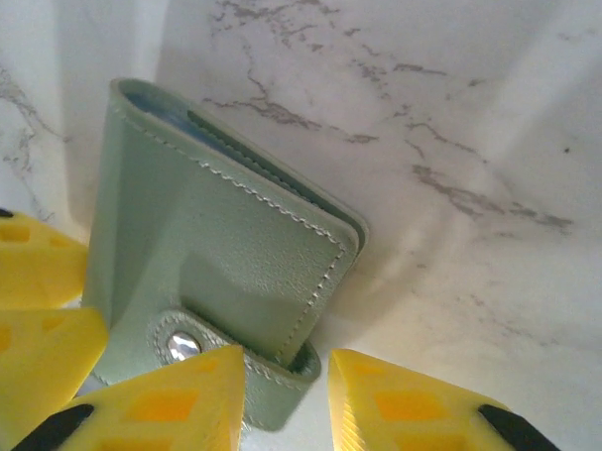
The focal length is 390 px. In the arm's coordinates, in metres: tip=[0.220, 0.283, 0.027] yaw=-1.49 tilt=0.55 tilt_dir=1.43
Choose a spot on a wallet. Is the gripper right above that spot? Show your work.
Wallet: pixel (217, 250)
Where the gripper would land: (292, 360)
Offset right in the picture ≈ -0.018 m
Offset up in the picture ≈ 0.027 m
Picture right, in the arm's axes = (cos(yaw), sin(yaw)) = (cos(-1.49), sin(-1.49)) = (0.081, -0.997)
Picture up, in the arm's axes = (-sin(yaw), cos(yaw)) = (0.997, 0.081)
Move = offset right × picture right + offset up × picture up = -0.018 × (0.081, -0.997) + 0.027 × (0.997, 0.081) = (0.025, 0.020) m
Target = tip + move = (0.220, 0.283) + (0.025, 0.020) = (0.245, 0.303) m
Distance to move = √(0.025² + 0.020²) = 0.032 m
Lined up (within 0.02 m)? 0.032 ≥ 0.02, so no
